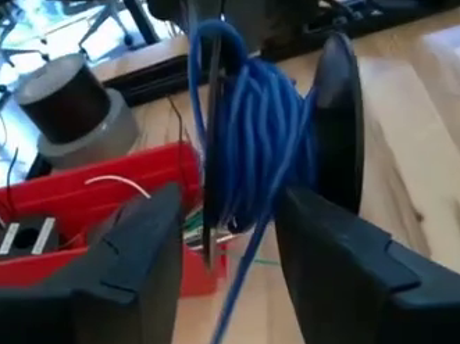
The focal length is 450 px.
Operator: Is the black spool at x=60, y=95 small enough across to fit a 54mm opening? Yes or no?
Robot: no
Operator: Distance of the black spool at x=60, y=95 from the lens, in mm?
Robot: about 555mm
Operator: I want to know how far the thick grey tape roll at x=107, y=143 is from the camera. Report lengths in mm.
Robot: about 588mm
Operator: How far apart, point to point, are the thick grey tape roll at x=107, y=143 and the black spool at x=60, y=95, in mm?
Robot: about 87mm
